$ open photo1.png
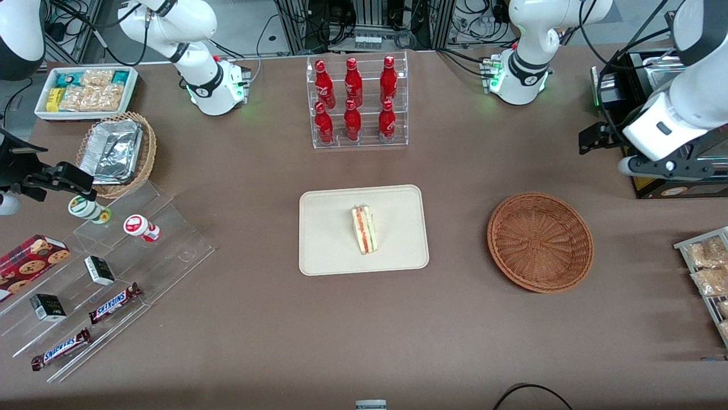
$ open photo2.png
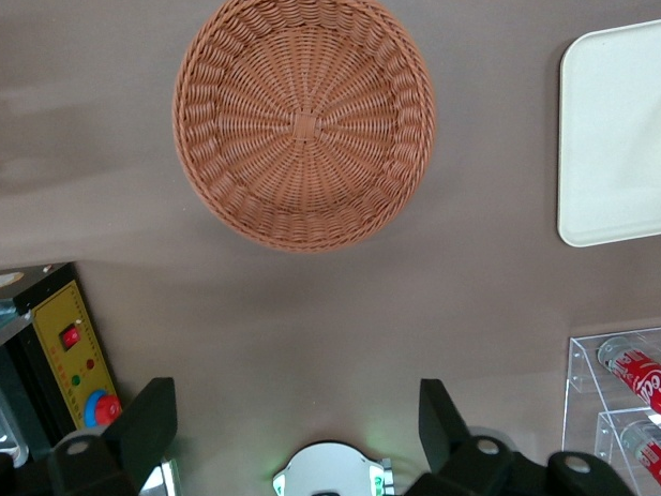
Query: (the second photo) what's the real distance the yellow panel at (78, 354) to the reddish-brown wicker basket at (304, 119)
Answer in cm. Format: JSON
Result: {"answer_cm": 43.1}
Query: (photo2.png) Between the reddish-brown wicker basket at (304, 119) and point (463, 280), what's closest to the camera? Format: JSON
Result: {"answer": "reddish-brown wicker basket at (304, 119)"}
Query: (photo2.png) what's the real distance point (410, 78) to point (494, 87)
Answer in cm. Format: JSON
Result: {"answer_cm": 12.2}
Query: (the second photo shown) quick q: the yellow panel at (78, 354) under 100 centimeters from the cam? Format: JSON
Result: {"answer": true}
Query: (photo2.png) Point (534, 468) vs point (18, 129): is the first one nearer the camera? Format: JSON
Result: {"answer": true}
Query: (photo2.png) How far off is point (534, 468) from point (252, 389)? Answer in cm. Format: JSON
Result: {"answer_cm": 59.5}
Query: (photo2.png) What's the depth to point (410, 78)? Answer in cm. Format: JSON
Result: {"answer_cm": 45.3}
